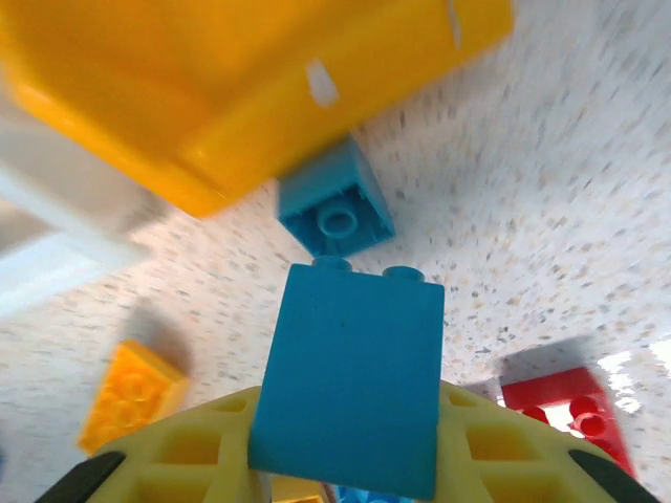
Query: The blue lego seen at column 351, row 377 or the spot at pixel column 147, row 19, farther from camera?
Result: spot at pixel column 147, row 19
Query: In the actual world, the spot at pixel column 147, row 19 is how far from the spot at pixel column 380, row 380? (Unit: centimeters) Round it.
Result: 16
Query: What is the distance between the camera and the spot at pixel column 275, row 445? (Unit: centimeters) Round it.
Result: 7
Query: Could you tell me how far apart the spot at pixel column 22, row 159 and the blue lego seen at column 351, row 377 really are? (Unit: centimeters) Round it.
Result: 12
